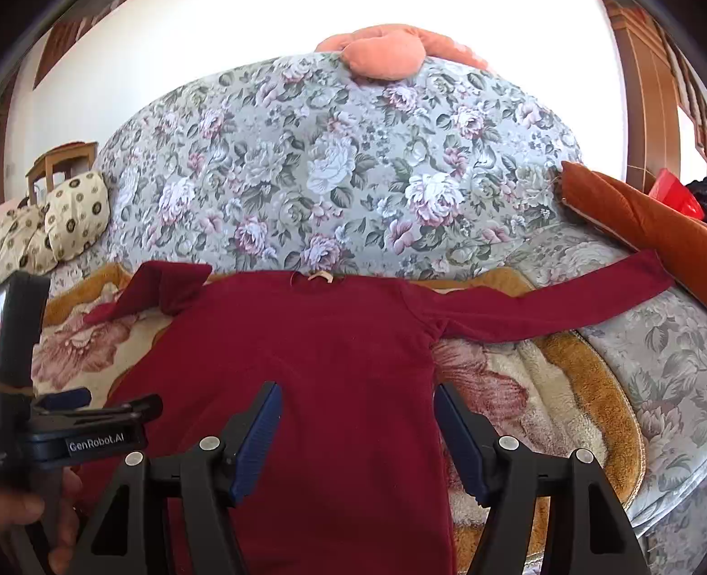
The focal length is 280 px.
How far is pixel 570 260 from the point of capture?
375mm

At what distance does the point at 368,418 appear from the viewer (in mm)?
217

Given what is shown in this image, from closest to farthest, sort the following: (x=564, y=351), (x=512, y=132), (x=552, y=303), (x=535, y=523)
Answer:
1. (x=535, y=523)
2. (x=564, y=351)
3. (x=552, y=303)
4. (x=512, y=132)

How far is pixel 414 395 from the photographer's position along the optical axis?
236 millimetres

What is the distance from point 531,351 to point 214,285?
20.39 inches

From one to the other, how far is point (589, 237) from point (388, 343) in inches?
17.79

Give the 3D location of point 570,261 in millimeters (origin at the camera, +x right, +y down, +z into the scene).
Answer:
(371, -56, 375)

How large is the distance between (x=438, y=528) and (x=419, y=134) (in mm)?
629

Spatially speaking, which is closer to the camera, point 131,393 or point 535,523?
point 535,523

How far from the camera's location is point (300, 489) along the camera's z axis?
156mm

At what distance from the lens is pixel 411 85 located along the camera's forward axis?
498mm

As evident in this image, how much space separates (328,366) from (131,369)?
247mm

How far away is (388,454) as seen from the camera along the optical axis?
183mm

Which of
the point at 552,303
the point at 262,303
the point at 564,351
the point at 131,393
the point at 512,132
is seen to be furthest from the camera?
the point at 512,132

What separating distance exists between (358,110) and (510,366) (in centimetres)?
56.0

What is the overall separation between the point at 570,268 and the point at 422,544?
1.476 feet

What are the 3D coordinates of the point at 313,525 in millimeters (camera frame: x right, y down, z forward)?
(-26, 151, 130)

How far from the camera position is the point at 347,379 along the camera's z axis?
26.0 cm

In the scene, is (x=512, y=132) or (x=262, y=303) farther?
(x=512, y=132)

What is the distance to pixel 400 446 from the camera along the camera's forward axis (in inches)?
7.39

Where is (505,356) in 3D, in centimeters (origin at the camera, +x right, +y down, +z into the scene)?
(18.2, 7.9, 29.1)

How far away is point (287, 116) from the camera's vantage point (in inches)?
20.94

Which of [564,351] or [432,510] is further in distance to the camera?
[564,351]
